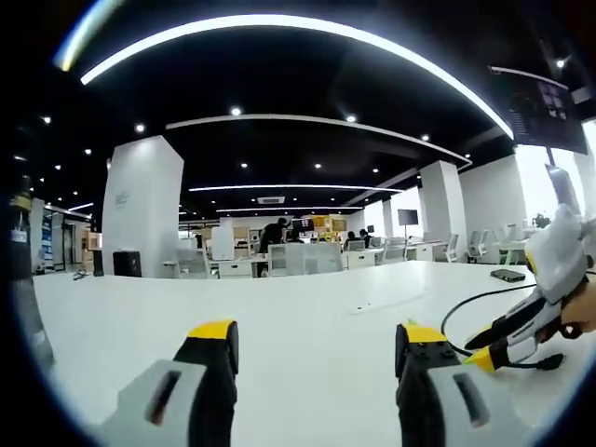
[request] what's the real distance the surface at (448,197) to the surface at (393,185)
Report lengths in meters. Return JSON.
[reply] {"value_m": 2.11}
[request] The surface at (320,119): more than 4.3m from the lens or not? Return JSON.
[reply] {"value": false}
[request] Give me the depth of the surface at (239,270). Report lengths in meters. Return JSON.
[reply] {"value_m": 2.16}
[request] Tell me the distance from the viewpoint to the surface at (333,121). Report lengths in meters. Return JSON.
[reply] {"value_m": 2.63}
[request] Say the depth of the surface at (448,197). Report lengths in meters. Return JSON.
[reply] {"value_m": 3.54}
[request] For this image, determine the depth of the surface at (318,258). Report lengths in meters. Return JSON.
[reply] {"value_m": 1.54}
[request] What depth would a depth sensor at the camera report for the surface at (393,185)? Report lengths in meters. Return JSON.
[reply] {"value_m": 5.48}
